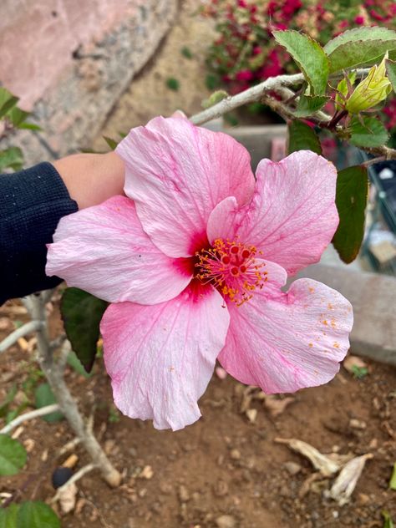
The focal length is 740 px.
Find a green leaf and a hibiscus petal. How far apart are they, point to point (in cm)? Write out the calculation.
Green leaf: at (350, 211), depth ≈ 43.7 cm
Hibiscus petal: at (164, 354), depth ≈ 37.0 cm
Gap in the image plane ≈ 13.1 cm
Depth gap = 43.7 − 37.0 = 6.7 cm
Straight-line distance = √(gap in the image plane² + depth gap²) = √(13.1² + 6.7²) = 14.7 cm
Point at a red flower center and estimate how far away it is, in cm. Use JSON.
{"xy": [231, 270], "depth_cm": 38.1}
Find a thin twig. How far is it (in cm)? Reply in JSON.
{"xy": [66, 394], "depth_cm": 62.5}
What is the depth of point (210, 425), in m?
0.759
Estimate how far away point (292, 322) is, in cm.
37.5
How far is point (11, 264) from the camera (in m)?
0.432
